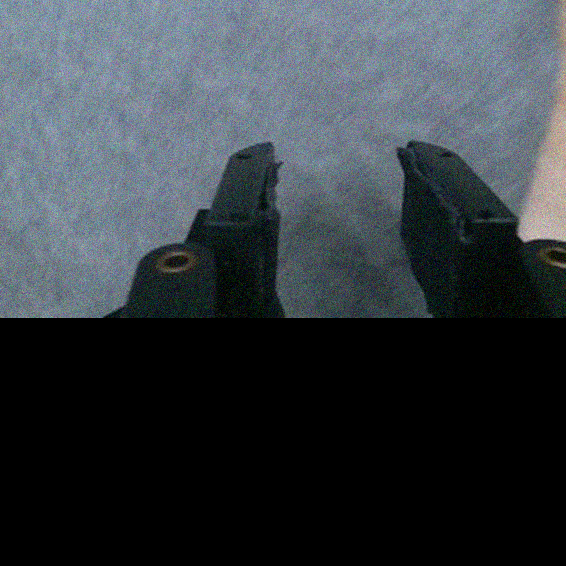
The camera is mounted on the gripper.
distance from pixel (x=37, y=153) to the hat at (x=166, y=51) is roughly 2 inches
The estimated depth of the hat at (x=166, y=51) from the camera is 5 inches.
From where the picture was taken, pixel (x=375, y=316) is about 3 inches away.
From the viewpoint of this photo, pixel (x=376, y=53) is 5 inches away.
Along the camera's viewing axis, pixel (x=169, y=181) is 4 inches out.
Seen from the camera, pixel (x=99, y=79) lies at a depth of 5 inches.
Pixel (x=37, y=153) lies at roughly 5 inches from the camera.
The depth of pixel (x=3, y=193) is 5 inches.
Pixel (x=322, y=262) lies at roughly 4 inches from the camera.
